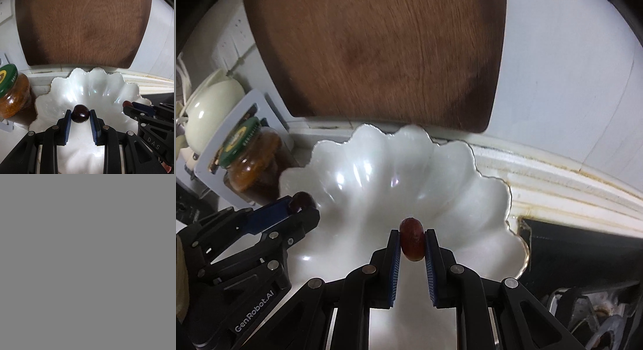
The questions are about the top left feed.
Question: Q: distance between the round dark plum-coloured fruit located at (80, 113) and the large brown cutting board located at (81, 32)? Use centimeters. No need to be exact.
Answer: ~14 centimeters

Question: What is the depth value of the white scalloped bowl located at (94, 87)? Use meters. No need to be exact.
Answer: ~0.24 meters

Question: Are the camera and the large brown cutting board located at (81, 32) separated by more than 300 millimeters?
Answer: no

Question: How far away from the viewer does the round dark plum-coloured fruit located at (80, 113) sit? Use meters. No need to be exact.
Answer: ~0.11 meters

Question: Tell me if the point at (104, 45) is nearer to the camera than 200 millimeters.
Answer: yes

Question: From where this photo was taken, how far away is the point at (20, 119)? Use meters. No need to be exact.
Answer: ~0.11 meters

